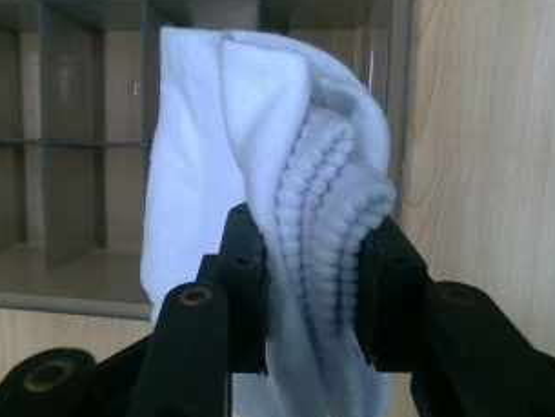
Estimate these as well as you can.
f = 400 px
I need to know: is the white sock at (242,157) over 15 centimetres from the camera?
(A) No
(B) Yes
A
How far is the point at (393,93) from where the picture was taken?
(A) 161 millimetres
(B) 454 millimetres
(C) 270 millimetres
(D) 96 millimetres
A
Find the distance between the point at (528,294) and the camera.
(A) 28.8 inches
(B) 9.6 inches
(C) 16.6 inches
B
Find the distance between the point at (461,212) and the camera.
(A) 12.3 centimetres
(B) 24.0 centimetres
B
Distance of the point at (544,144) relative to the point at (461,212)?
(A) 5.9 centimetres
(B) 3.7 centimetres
A
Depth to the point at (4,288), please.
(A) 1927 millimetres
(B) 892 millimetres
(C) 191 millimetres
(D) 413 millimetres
C
